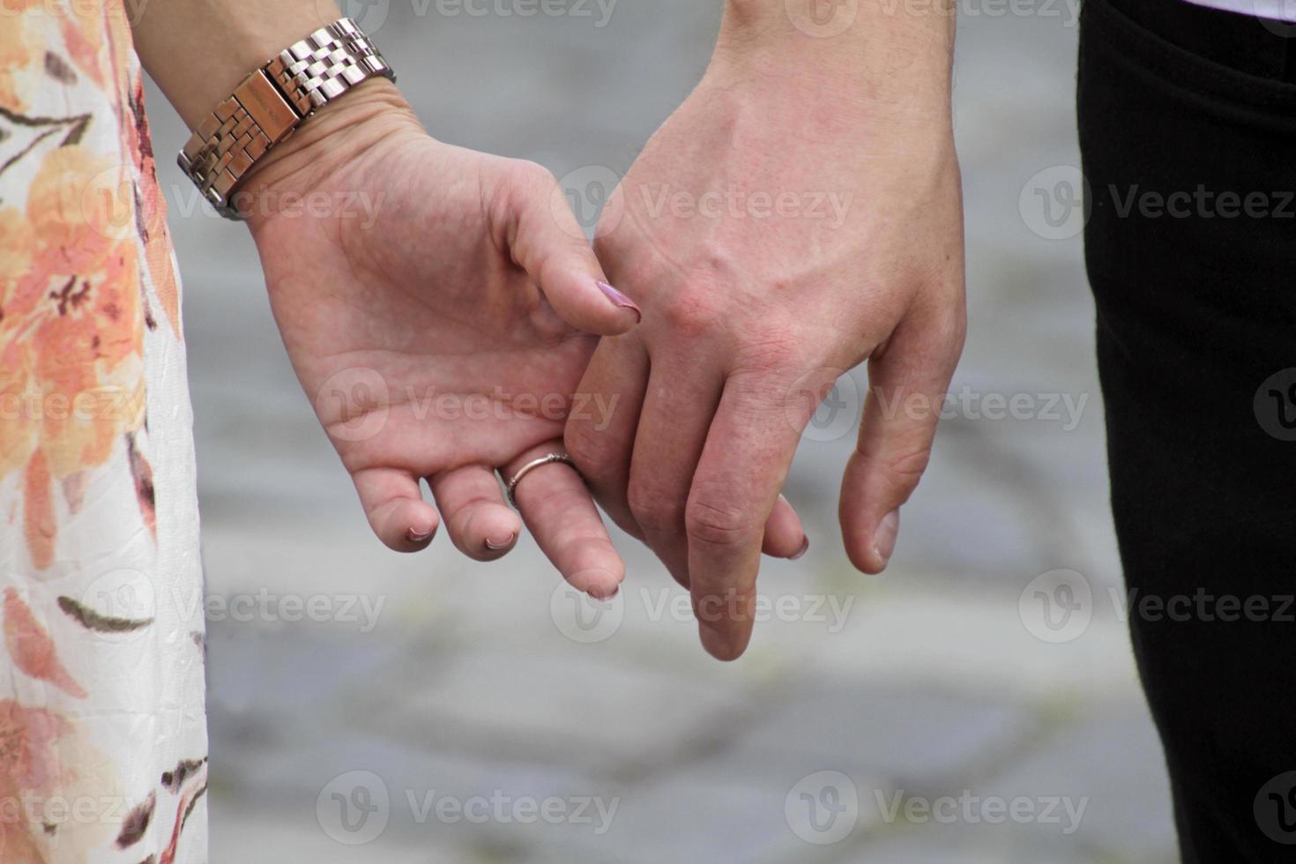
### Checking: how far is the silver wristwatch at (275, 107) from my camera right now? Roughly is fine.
20 inches

